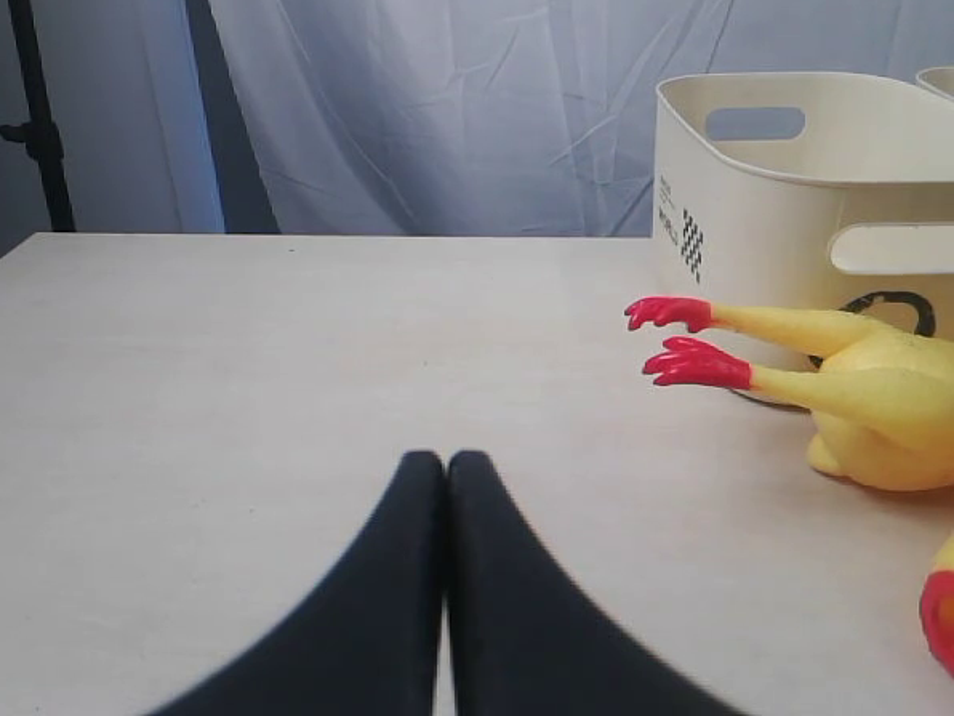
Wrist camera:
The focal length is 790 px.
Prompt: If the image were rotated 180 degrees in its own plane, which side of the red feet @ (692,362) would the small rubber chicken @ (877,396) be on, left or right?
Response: Left

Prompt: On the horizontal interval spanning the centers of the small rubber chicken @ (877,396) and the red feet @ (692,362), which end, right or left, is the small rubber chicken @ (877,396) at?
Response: Right

